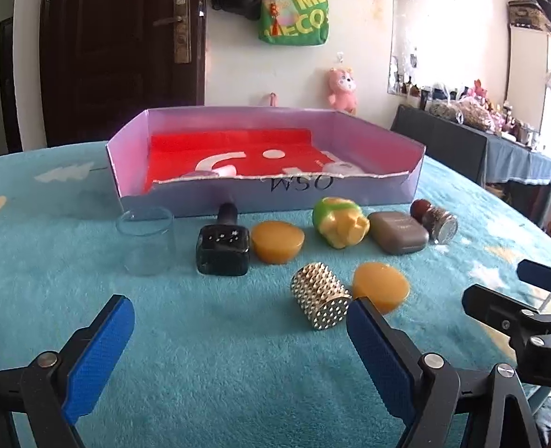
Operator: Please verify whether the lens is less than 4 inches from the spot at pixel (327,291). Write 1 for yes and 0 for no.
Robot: 0
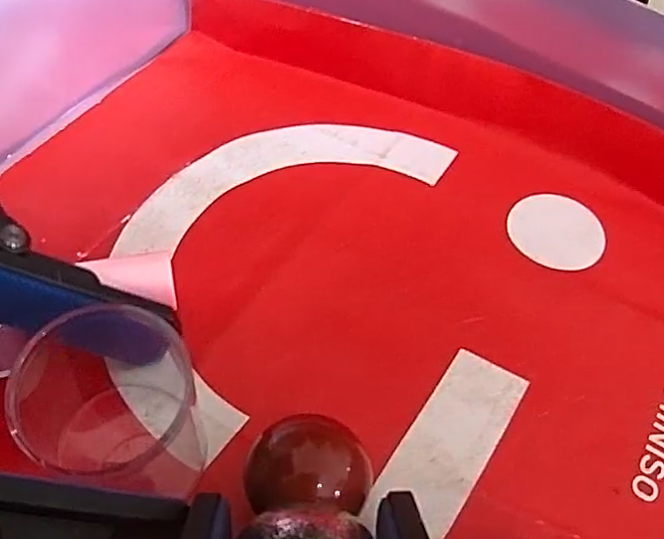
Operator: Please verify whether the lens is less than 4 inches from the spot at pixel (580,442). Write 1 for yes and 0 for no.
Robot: 0
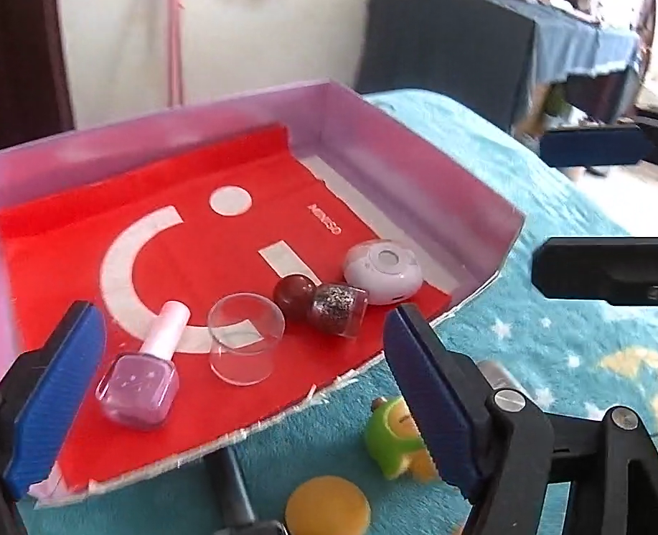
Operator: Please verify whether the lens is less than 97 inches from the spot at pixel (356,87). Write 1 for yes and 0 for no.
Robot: 1
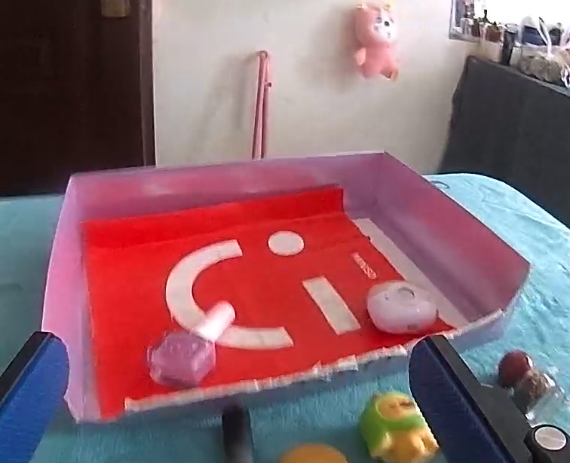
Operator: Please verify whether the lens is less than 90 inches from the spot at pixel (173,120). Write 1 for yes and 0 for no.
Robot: 1
